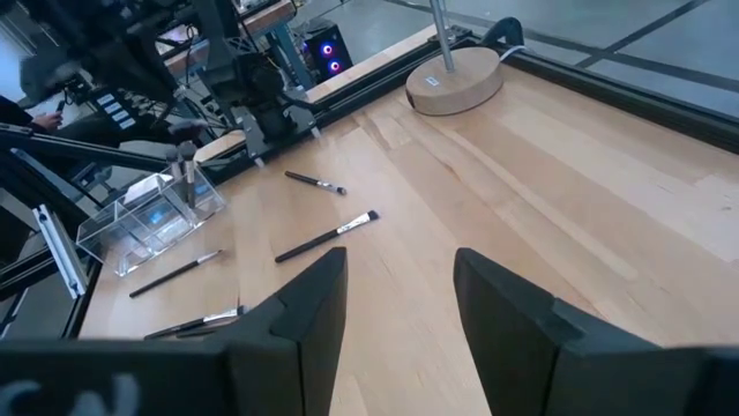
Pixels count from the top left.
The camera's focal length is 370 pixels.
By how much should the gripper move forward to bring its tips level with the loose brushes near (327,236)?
Roughly 30.6 cm ahead of the tips.
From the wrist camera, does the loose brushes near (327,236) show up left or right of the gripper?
It's left for the loose brushes near (327,236).
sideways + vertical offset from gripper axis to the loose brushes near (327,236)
Move the gripper 6.0 cm left and 13.2 cm down.
